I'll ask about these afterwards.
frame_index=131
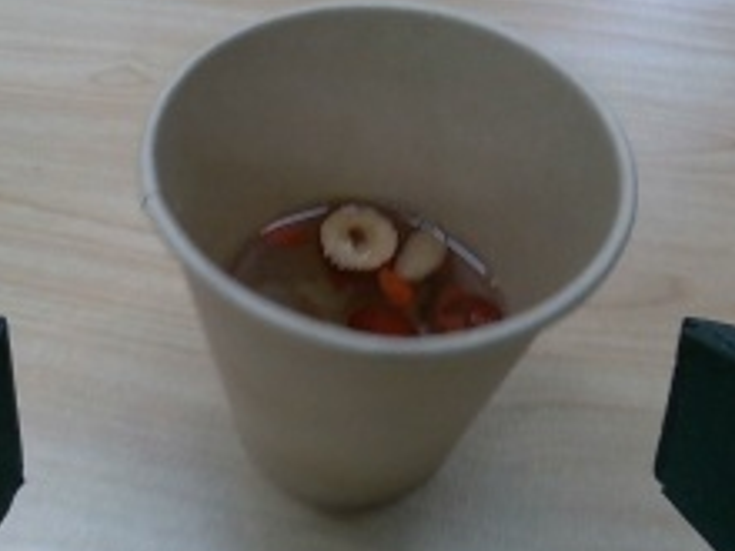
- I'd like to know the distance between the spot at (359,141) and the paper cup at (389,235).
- About 2.0 centimetres, straight-line.
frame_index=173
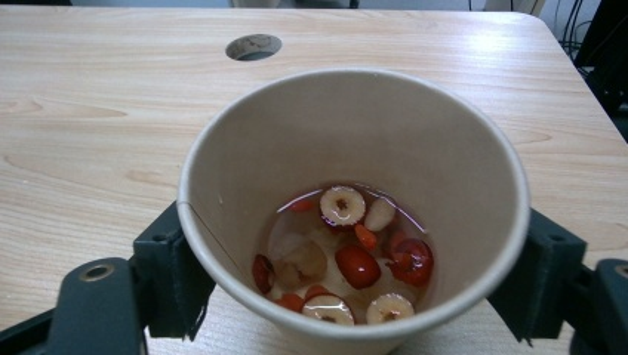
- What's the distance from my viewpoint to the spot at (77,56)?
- Around 29.1 centimetres.
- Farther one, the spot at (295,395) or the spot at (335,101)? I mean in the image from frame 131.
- It would be the spot at (335,101).
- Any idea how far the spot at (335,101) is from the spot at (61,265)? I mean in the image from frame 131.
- 9.6 centimetres
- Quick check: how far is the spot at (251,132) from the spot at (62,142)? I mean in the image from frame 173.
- I get 18.7 centimetres.
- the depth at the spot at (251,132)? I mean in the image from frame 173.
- It's 9.4 centimetres away.
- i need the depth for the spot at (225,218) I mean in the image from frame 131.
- The depth is 14.4 centimetres.
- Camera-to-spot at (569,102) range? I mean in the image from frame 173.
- That's 20.7 centimetres.
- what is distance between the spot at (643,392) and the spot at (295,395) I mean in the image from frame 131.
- Around 10.9 centimetres, point to point.
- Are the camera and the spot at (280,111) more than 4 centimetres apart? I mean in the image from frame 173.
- yes
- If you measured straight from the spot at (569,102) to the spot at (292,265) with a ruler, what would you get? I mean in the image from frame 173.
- About 21.5 centimetres, straight-line.
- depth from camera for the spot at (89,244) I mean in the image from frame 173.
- Roughly 15.6 centimetres.
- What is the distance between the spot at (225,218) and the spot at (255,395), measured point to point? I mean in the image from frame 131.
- About 4.1 centimetres.
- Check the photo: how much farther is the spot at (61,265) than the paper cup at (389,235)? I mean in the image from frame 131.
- Around 3.5 centimetres deeper.
